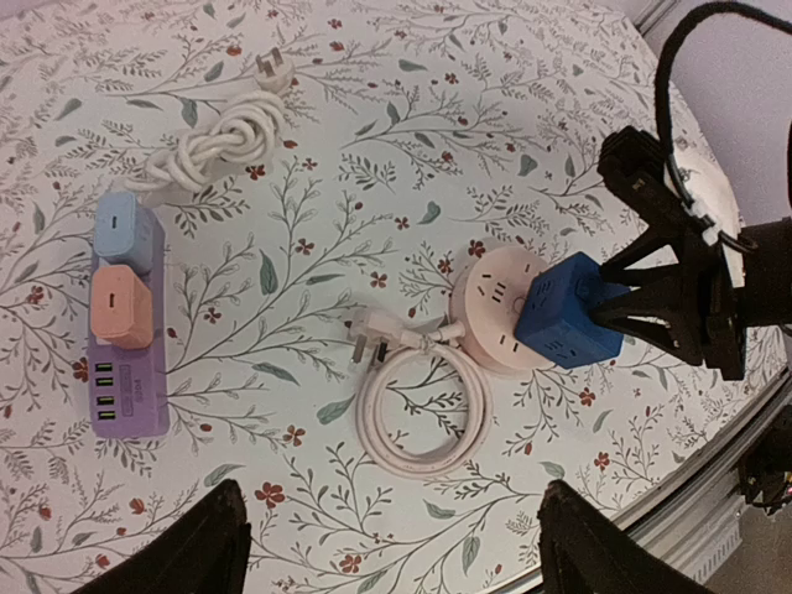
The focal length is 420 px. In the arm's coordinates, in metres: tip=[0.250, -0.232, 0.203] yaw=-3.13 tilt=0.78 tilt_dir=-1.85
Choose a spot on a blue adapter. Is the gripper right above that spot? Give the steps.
Blue adapter: pixel (126, 229)
Going straight down, the gripper lands at: (314, 449)
Gap right in the picture ≈ -0.129 m
Gap up in the picture ≈ 0.121 m
Picture right, in the arm's axes = (cos(yaw), sin(yaw)) = (cos(-3.13), sin(-3.13)) = (-1.000, -0.012)
Picture up, in the arm's axes = (-sin(yaw), cos(yaw)) = (0.012, -1.000)
Move = gap right × picture right + gap up × picture up = -0.129 × (-1.000, -0.012) + 0.121 × (0.012, -1.000) = (0.130, -0.119) m
Target = tip + move = (0.250, -0.232) + (0.130, -0.119) = (0.380, -0.351) m
Length of the move = √(0.130² + (-0.119)²) = 0.176 m
Lined up (within 0.02 m)? 0.176 ≥ 0.02, so no
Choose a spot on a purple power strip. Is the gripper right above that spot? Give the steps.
Purple power strip: pixel (124, 384)
Going straight down, the gripper lands at: (314, 449)
Gap right in the picture ≈ -0.130 m
Gap up in the picture ≈ 0.034 m
Picture right, in the arm's axes = (cos(yaw), sin(yaw)) = (cos(-3.13), sin(-3.13)) = (-1.000, -0.012)
Picture up, in the arm's axes = (-sin(yaw), cos(yaw)) = (0.012, -1.000)
Move = gap right × picture right + gap up × picture up = -0.130 × (-1.000, -0.012) + 0.034 × (0.012, -1.000) = (0.130, -0.032) m
Target = tip + move = (0.250, -0.232) + (0.130, -0.032) = (0.380, -0.264) m
Length of the move = √(0.130² + (-0.032)²) = 0.134 m
Lined up (within 0.02 m)? 0.134 ≥ 0.02, so no
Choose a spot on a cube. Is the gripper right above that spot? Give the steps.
Cube: pixel (569, 309)
Going straight down, the gripper lands at: (314, 449)
Gap right in the picture ≈ 0.152 m
Gap up in the picture ≈ 0.089 m
Picture right, in the arm's axes = (cos(yaw), sin(yaw)) = (cos(-3.13), sin(-3.13)) = (-1.000, -0.012)
Picture up, in the arm's axes = (-sin(yaw), cos(yaw)) = (0.012, -1.000)
Move = gap right × picture right + gap up × picture up = 0.152 × (-1.000, -0.012) + 0.089 × (0.012, -1.000) = (-0.151, -0.091) m
Target = tip + move = (0.250, -0.232) + (-0.151, -0.091) = (0.099, -0.323) m
Length of the move = √((-0.151)² + (-0.091)²) = 0.176 m
Lined up (within 0.02 m)? 0.176 ≥ 0.02, so no
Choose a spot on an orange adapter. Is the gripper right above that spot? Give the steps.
Orange adapter: pixel (120, 307)
Going straight down, the gripper lands at: (314, 449)
Gap right in the picture ≈ -0.122 m
Gap up in the picture ≈ 0.074 m
Picture right, in the arm's axes = (cos(yaw), sin(yaw)) = (cos(-3.13), sin(-3.13)) = (-1.000, -0.012)
Picture up, in the arm's axes = (-sin(yaw), cos(yaw)) = (0.012, -1.000)
Move = gap right × picture right + gap up × picture up = -0.122 × (-1.000, -0.012) + 0.074 × (0.012, -1.000) = (0.123, -0.073) m
Target = tip + move = (0.250, -0.232) + (0.123, -0.073) = (0.373, -0.305) m
Length of the move = √(0.123² + (-0.073)²) = 0.143 m
Lined up (within 0.02 m)? 0.143 ≥ 0.02, so no
